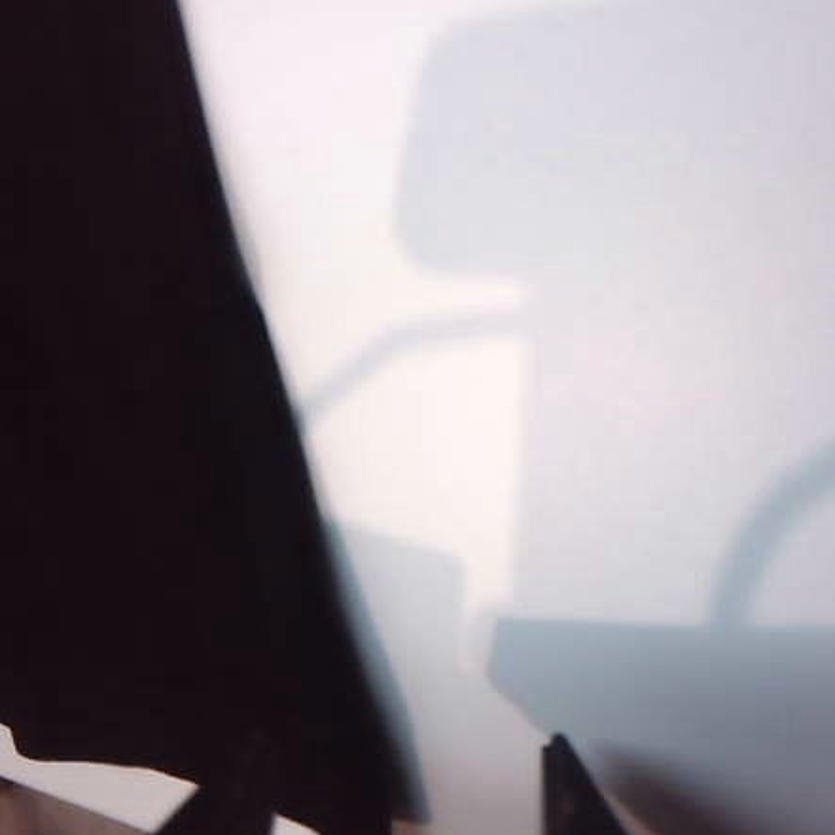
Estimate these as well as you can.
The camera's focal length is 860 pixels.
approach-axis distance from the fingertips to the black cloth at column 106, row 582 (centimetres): 7
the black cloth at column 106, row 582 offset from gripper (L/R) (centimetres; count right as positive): -7
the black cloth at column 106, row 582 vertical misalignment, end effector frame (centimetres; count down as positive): 3
